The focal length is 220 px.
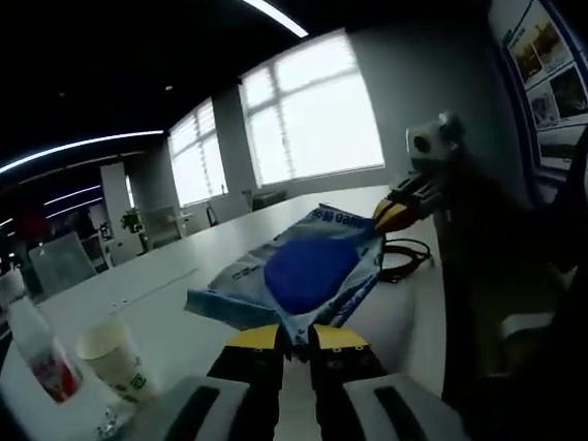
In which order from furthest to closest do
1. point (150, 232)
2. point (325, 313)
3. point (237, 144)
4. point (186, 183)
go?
point (186, 183) > point (237, 144) > point (150, 232) > point (325, 313)

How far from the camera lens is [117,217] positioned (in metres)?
4.139

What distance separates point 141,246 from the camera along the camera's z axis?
8.356 ft

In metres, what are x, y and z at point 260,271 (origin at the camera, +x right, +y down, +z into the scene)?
(-0.028, 0.043, 0.182)

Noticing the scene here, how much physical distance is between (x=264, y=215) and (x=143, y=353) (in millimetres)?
1088

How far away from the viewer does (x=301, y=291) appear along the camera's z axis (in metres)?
0.158

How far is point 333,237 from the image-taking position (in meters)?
0.235

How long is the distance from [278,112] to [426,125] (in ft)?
9.215

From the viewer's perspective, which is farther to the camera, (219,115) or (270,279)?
(219,115)

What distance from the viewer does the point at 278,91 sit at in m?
2.598

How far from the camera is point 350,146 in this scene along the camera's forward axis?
2307mm

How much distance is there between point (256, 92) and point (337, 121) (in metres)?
1.367

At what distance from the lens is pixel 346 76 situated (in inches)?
82.00

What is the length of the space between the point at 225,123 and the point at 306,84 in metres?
1.485

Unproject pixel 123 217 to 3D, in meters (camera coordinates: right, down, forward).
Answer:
(-2.982, -0.071, 2.975)

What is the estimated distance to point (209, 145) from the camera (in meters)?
3.574

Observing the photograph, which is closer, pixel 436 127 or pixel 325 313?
pixel 325 313

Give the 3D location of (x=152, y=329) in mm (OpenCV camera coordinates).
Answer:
(-241, 182, 278)

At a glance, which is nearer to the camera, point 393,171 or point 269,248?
point 269,248

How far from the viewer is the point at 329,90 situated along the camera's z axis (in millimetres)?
2243

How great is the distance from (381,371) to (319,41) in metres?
3.100

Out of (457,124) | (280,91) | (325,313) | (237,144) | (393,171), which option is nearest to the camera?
(325,313)

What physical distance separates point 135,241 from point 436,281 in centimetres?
332.7
